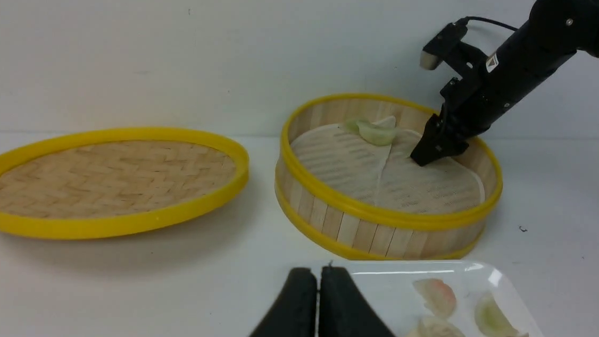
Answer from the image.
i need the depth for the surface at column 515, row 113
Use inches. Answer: 30.6 in
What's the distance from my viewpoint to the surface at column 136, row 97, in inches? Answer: 24.2 in
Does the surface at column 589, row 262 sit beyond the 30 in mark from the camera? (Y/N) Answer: N
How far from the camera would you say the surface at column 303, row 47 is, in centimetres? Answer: 62.4 cm
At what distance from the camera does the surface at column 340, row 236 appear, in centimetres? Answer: 49.9 cm
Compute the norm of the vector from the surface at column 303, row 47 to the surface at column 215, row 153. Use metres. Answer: 0.182 m
